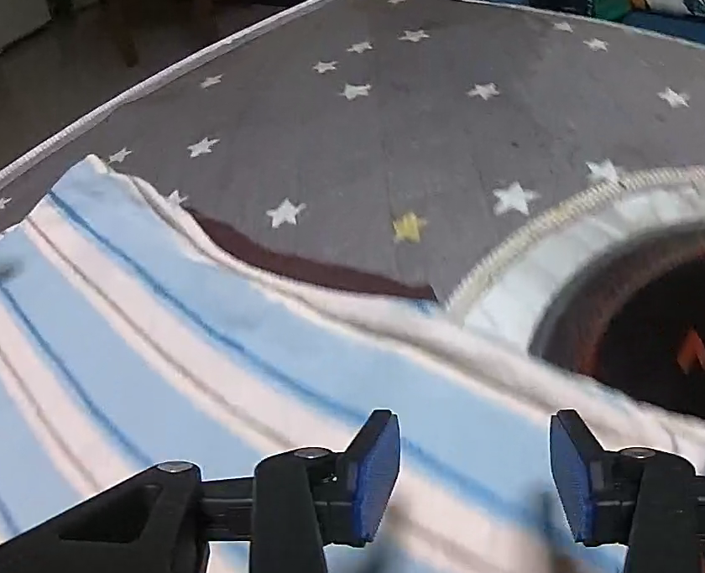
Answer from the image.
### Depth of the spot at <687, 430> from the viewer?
Around 8.2 inches

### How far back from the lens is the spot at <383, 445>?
Around 4.5 inches

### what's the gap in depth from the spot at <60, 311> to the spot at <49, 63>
Around 109.1 inches

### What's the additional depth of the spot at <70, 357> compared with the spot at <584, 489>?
Around 8.1 inches

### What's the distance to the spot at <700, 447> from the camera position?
Around 7.9 inches

